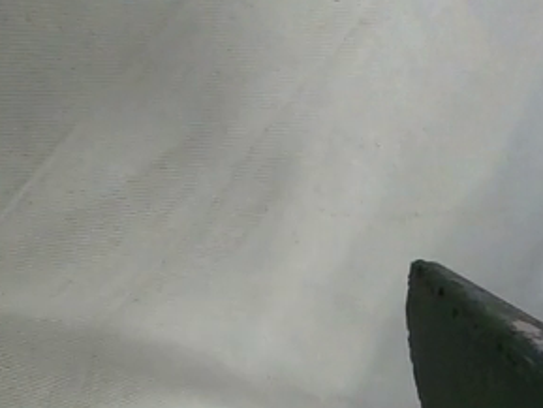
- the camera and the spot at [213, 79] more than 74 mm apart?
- yep
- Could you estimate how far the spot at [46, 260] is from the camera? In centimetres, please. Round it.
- Roughly 16 cm from the viewpoint.
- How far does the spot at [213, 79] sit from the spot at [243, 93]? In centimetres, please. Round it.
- Looks like 1 cm.
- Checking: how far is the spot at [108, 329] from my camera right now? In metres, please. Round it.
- 0.17 m.
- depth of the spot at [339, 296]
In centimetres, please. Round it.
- I'd estimate 22 cm.
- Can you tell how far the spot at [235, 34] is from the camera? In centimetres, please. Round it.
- It's 17 cm away.
